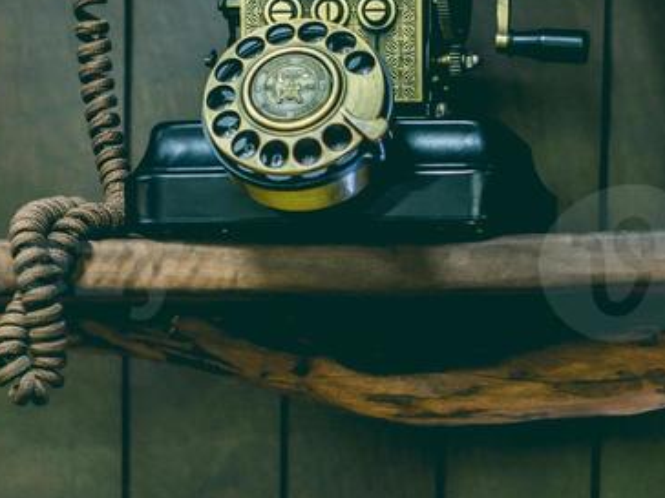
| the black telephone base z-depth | 1018 millimetres |
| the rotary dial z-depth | 993 millimetres |
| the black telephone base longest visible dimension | 175 millimetres |
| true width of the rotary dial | 78 millimetres |
